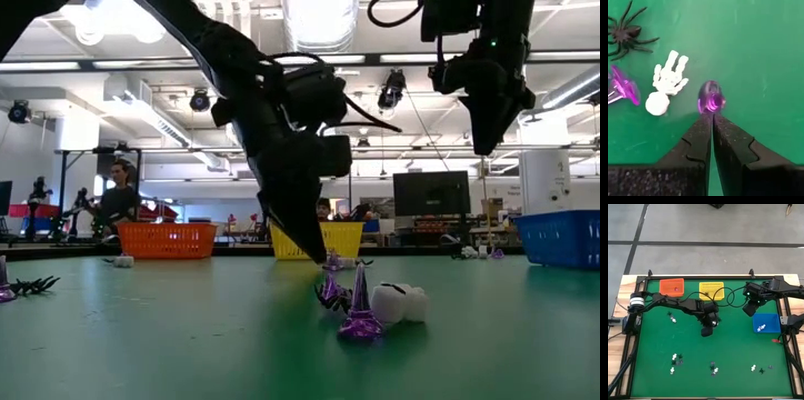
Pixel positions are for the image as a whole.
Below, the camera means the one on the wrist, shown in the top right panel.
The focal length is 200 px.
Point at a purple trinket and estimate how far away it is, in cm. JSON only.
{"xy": [710, 96], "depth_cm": 11.5}
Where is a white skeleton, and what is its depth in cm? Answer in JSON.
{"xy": [665, 89], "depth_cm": 10.7}
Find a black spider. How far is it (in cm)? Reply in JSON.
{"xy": [623, 33], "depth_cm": 10.8}
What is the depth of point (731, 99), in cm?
12.2
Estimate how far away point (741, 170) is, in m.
0.06
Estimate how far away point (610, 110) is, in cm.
10.5
